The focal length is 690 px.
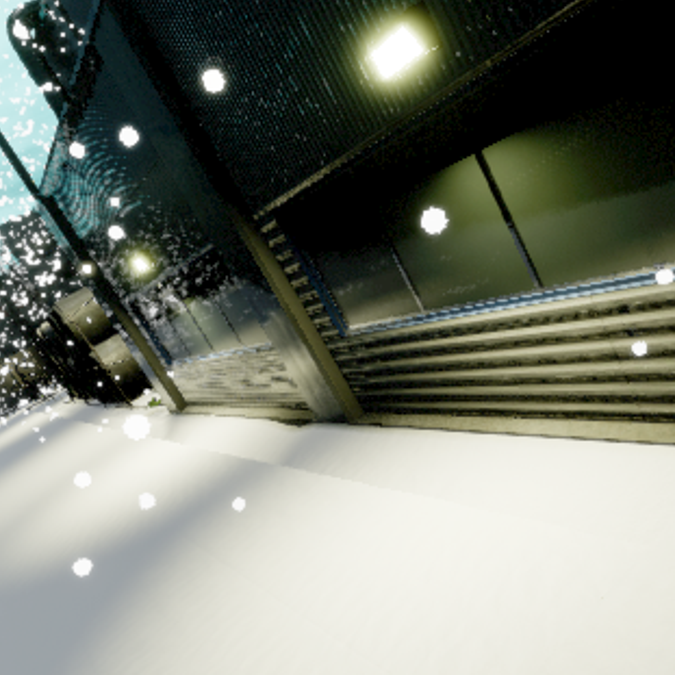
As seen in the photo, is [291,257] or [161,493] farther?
[161,493]

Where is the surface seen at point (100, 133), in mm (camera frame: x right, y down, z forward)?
(-3249, -2790, 10234)

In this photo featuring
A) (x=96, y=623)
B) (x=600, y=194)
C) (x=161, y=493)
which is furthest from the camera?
(x=161, y=493)

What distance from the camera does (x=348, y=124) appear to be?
5568mm

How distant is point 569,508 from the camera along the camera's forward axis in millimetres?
4159

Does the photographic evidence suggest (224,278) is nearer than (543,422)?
No

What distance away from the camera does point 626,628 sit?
2846 mm

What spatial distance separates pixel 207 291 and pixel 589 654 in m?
8.72

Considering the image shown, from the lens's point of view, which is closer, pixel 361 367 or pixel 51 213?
pixel 361 367

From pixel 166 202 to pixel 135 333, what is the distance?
5894 millimetres

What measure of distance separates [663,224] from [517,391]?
2035 millimetres

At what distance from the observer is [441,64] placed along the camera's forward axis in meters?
4.48

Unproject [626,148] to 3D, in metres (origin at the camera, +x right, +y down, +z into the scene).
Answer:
(1.61, -1.04, 3.86)

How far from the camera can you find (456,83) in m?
4.46

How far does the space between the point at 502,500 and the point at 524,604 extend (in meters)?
1.39

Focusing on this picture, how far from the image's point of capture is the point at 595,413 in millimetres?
4953

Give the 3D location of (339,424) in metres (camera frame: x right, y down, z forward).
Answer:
(0.04, 1.07, 8.39)

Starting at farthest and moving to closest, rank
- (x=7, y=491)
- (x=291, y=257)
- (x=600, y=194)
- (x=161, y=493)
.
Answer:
(x=7, y=491) → (x=161, y=493) → (x=291, y=257) → (x=600, y=194)

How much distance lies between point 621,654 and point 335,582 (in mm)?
2196

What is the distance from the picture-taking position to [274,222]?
24.4 ft

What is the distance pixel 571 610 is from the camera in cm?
311

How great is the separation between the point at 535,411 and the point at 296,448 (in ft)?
12.4

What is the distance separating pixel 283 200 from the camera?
7.04 meters
